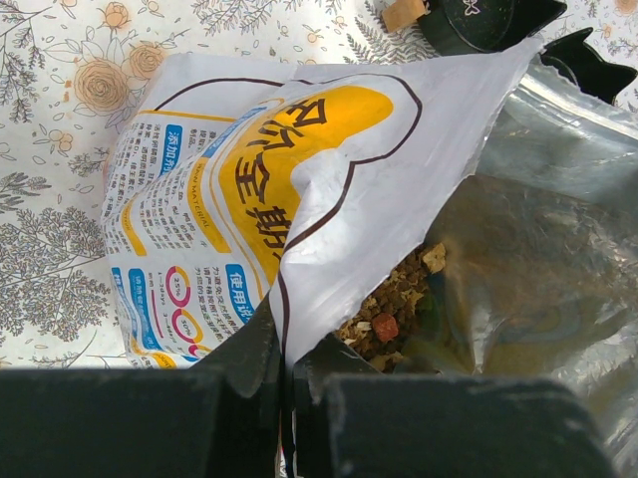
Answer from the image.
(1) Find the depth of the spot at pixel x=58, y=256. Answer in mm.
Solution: It's 322 mm away.
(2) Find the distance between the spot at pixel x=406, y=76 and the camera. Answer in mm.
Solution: I'd say 139 mm.
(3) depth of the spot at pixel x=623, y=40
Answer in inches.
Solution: 21.7 in, roughly.
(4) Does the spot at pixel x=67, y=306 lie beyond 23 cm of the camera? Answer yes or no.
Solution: yes
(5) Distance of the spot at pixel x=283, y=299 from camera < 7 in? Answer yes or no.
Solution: yes
